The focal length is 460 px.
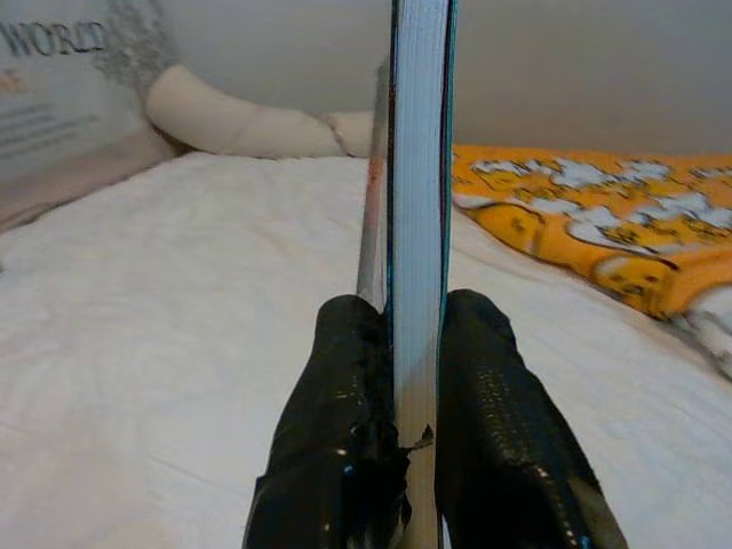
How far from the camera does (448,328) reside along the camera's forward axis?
76 mm

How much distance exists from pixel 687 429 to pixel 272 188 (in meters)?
0.798

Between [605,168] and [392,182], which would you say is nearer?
[392,182]

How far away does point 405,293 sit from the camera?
0.243 ft

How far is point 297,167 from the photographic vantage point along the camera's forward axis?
43.66 inches

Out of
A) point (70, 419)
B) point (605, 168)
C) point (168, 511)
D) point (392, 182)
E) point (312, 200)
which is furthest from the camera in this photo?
point (605, 168)

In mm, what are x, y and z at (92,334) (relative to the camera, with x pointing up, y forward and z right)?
(-63, 501, -290)

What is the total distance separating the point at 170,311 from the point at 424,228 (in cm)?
52.9

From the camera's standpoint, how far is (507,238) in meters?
0.729

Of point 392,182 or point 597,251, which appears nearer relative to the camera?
point 392,182

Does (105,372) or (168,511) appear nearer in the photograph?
(168,511)

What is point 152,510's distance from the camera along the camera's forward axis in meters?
0.322

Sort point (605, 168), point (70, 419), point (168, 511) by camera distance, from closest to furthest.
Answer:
1. point (168, 511)
2. point (70, 419)
3. point (605, 168)

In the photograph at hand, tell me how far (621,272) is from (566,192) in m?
0.396

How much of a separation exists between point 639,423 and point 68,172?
1040 mm

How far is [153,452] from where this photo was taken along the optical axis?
1.197 ft

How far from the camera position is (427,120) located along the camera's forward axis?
0.074 m

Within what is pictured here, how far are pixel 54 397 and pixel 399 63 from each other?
0.463 metres

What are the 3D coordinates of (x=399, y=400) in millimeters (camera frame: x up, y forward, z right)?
(-20, 74, 6)

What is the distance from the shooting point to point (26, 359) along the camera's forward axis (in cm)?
46.0

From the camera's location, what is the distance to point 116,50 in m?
1.119

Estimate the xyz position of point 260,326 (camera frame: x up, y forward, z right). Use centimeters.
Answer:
(-5.7, 52.0, -11.4)

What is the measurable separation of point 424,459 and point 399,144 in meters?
0.049
